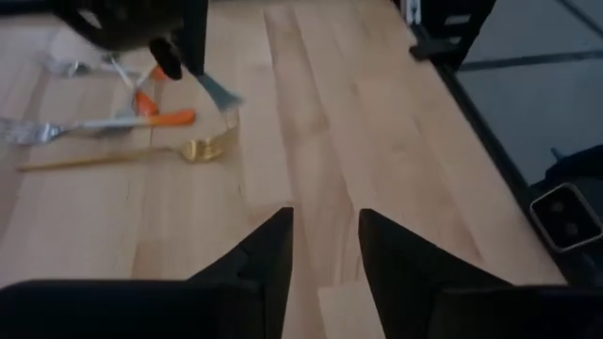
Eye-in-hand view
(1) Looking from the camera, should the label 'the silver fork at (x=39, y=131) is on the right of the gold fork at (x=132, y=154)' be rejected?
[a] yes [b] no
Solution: a
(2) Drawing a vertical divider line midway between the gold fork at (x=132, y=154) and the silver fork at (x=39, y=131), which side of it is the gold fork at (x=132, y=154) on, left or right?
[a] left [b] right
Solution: b
